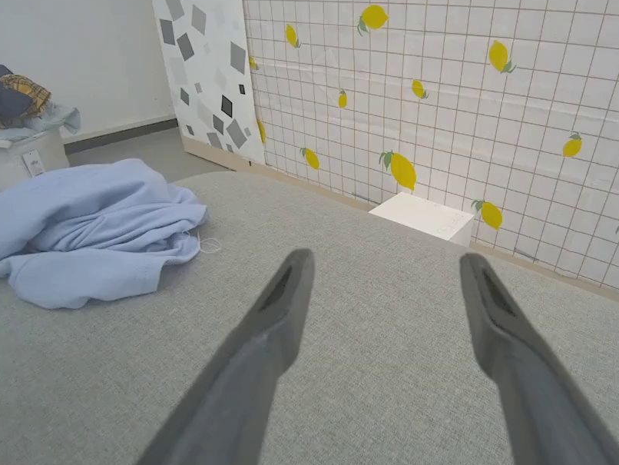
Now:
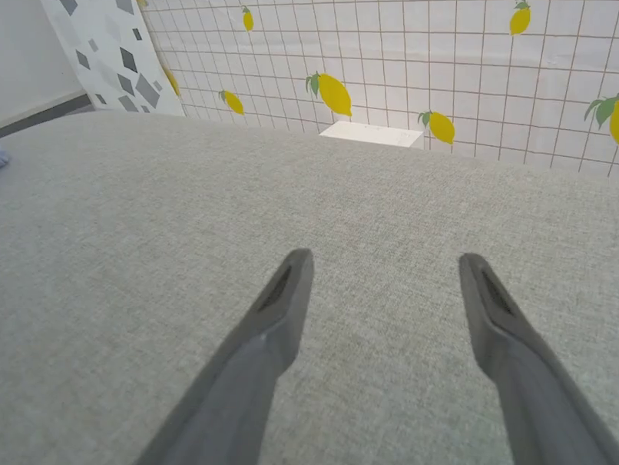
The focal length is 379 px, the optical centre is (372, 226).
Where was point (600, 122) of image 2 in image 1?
out of view
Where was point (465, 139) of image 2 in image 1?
[510, 228]
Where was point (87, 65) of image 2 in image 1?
[187, 101]
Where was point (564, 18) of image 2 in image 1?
[609, 153]
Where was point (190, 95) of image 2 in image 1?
[274, 145]
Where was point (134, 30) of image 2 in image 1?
[240, 85]
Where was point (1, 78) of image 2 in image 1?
[105, 96]
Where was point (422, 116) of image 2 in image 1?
[475, 202]
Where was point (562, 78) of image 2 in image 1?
[601, 197]
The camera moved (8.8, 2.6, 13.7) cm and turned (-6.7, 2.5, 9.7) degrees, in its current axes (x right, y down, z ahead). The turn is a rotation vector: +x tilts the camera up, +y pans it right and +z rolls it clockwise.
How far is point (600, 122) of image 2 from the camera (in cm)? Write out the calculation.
Match in image 1: out of view, so can't triangulate
Depth by eye ~ 63.8 cm
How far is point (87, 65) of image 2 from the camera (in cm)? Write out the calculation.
Match in image 1: (187, 101)
Lens distortion: too large to triangulate
Depth by eye ~ 126.8 cm
